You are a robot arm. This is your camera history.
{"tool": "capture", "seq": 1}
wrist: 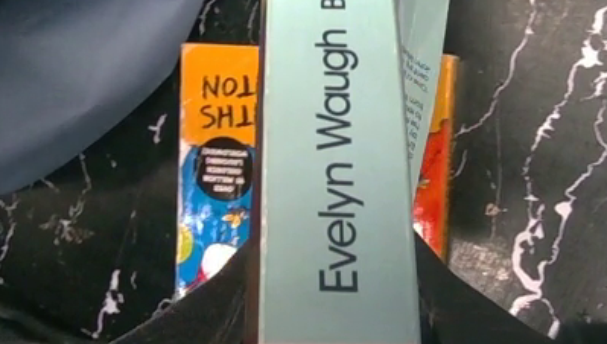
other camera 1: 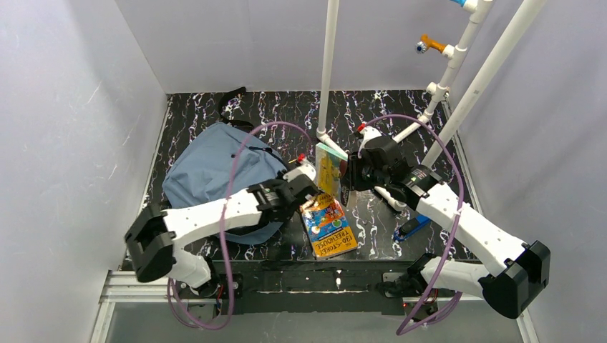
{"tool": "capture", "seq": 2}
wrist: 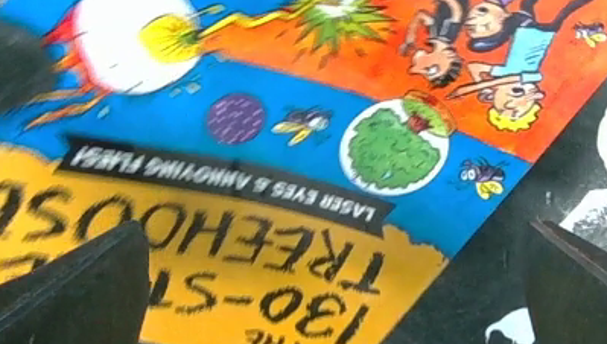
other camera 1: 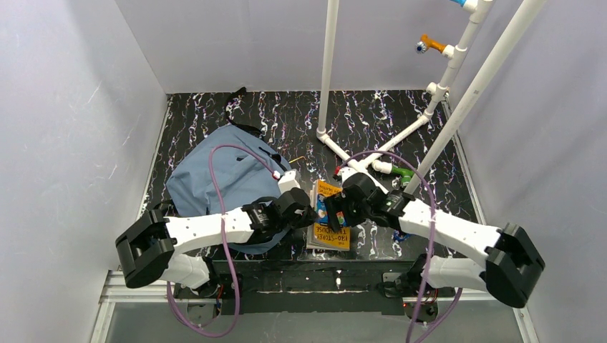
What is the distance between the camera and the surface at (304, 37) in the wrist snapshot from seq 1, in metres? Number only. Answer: 0.093
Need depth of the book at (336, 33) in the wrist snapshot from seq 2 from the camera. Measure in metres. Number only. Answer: 0.151
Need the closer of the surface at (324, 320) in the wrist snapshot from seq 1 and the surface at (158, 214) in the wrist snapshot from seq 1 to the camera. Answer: surface at (324, 320) in the wrist snapshot from seq 1
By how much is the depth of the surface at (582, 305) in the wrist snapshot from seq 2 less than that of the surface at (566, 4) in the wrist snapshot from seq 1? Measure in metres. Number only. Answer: 0.176
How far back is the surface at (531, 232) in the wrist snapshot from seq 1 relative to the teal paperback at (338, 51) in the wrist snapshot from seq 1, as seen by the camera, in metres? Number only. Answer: 0.208
